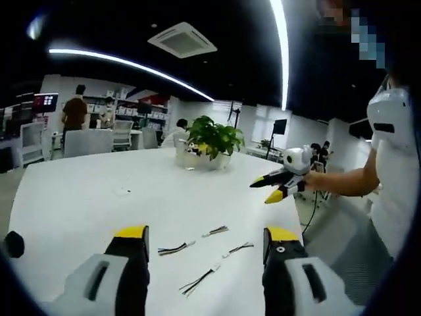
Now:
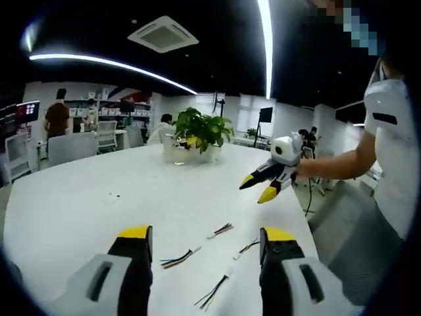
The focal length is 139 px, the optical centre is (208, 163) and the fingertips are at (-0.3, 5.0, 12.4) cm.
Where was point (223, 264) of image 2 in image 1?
[211, 260]
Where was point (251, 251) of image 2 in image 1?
[241, 252]
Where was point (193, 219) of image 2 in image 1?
[193, 218]
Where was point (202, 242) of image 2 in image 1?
[197, 238]
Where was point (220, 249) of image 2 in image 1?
[212, 246]
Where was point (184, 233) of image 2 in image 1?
[183, 228]
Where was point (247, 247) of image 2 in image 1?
[237, 248]
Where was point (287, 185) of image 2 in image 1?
[293, 191]
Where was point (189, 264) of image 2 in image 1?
[182, 255]
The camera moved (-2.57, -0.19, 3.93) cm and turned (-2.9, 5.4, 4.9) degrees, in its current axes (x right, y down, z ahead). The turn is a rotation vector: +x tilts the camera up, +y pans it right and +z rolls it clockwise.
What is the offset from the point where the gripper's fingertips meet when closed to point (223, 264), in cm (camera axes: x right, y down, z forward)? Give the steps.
Match in image 1: (211, 260)
Lens distortion: noticeable, but triangulation still works here
With the camera's turn undone = (211, 260) rotated by (2.9, -5.4, -4.9) degrees = (206, 250)
Shift in x = 206 − 223 = -17 px
Pixels from centre = 206 − 208 = -2 px
Depth = (focal length × move right − pixels from centre × move ahead) ÷ shift = (139 × (-2.57) − (-2) × 3.93) ÷ (-17) = (-357.23 − (-7.86)) ÷ (-17) = -349.37 ÷ (-17) = 20.6 cm
Right of the camera ≈ 2.7 cm
Down from the camera ≈ 18.7 cm
Offset = (right, down, depth) − fingertips = (2.7, 18.7, 20.6) − (-0.3, 5.0, 12.4) = (3.0, 13.7, 8.2) cm
If I closed now, would that point be between the fingertips? no
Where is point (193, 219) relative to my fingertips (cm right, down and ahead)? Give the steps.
Match in image 1: (193, 218)
Lens distortion: small
With the camera's turn undone = (193, 218) rotated by (2.9, -5.4, -4.9) degrees = (184, 212)
Shift in x = 184 − 193 = -9 px, too small to triangulate
Estimated depth ≈ 33.4 cm
Right of the camera ≈ -4.0 cm
Down from the camera ≈ 14.2 cm
Offset = (right, down, depth) − fingertips = (-4.0, 14.2, 33.4) − (-0.3, 5.0, 12.4) = (-3.7, 9.2, 21.0) cm
If I closed now, would that point be between the fingertips? no
